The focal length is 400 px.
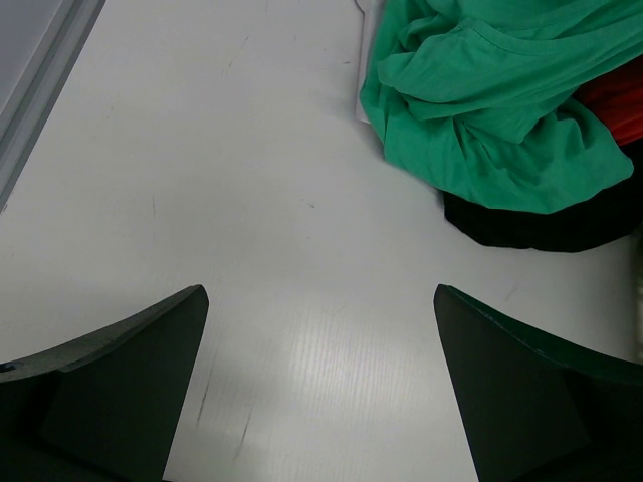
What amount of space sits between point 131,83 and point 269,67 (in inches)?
5.63

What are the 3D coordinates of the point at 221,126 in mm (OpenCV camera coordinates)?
(-104, -124, 401)

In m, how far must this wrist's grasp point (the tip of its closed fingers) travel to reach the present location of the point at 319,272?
0.237

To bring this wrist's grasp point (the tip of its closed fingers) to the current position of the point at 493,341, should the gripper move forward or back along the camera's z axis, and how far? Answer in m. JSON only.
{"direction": "back", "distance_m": 0.051}

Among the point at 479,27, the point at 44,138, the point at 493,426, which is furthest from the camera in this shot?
the point at 44,138

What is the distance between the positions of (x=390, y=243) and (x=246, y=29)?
285 mm

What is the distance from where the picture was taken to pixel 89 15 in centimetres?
40.4

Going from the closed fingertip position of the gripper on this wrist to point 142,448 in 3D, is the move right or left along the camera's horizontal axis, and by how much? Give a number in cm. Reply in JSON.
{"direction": "left", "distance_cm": 4.4}

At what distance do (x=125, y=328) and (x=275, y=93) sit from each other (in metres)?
0.374

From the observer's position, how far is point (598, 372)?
69mm

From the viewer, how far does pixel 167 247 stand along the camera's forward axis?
14.20 inches

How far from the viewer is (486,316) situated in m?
0.107

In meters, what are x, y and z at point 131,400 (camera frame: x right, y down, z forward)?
(-0.046, 0.036, 0.093)

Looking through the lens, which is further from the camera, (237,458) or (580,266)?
(580,266)

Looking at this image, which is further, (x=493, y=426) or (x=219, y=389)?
(x=219, y=389)

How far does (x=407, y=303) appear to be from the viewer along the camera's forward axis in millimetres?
398

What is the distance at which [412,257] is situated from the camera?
41.2cm

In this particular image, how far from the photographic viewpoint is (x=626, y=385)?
0.056m

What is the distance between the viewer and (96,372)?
0.079 metres

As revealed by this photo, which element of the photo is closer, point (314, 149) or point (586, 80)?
point (586, 80)

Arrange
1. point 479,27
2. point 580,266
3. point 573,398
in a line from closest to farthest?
point 573,398
point 479,27
point 580,266

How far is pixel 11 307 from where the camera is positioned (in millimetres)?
323

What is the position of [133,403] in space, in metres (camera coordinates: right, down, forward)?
(-0.046, 0.037, 0.094)

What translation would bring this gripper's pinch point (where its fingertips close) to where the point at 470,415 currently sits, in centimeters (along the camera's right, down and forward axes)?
(4.5, 3.2, -3.4)

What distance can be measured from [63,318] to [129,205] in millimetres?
112

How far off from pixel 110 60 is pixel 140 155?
108mm

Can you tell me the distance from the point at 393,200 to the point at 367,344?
0.154 metres
